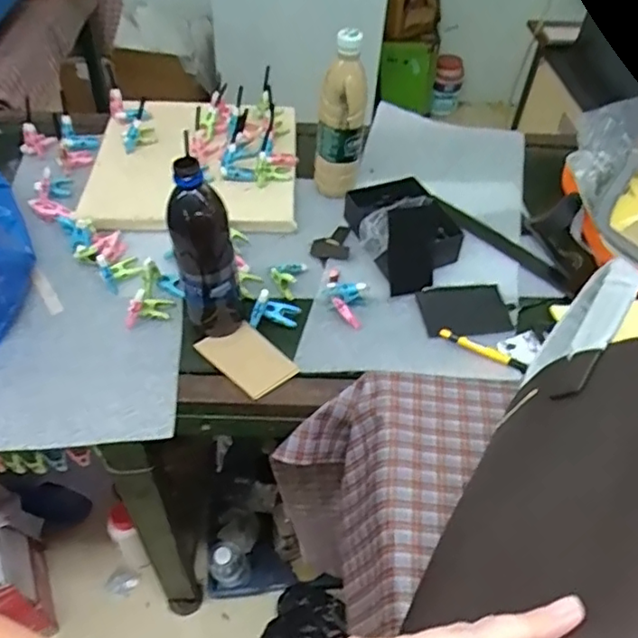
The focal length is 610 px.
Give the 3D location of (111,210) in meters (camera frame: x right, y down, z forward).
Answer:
(-0.305, -0.160, 0.891)

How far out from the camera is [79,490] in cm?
119.8

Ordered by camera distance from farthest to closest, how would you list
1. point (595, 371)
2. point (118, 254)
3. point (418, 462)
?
point (118, 254)
point (418, 462)
point (595, 371)

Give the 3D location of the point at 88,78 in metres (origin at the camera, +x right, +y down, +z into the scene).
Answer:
(-0.863, -0.900, 2.266)

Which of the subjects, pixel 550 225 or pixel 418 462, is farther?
pixel 550 225

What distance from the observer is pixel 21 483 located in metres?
1.168

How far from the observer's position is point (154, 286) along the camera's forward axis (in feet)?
2.437

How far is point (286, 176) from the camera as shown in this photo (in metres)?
0.915

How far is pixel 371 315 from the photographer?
2.445 ft

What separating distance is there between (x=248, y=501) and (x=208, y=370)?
706mm

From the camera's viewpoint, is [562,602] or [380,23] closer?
[562,602]

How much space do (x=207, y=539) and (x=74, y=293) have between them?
69.6 cm

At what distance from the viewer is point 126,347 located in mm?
704

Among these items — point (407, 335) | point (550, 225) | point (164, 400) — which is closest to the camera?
point (164, 400)

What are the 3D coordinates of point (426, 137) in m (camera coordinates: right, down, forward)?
(0.179, -0.302, 1.011)

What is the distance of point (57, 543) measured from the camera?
4.105 ft

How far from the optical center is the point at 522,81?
1728mm

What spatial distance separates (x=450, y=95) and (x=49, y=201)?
2.186 m

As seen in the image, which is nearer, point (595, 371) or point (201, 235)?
point (595, 371)

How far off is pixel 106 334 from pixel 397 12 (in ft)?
6.849

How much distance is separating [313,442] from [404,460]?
12.0cm

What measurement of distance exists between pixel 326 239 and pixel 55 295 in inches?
14.13

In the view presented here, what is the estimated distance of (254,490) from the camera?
1.328m
